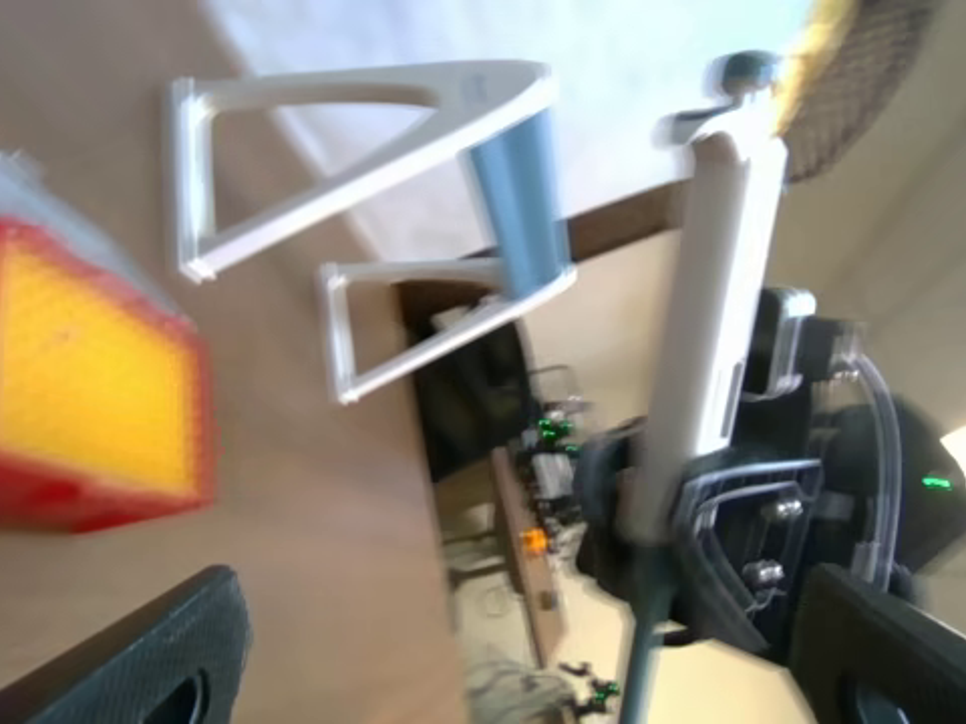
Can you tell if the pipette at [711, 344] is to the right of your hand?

Yes.

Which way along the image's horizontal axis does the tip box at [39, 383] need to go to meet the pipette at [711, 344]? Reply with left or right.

Right.

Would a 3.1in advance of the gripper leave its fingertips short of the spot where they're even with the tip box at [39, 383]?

Yes.

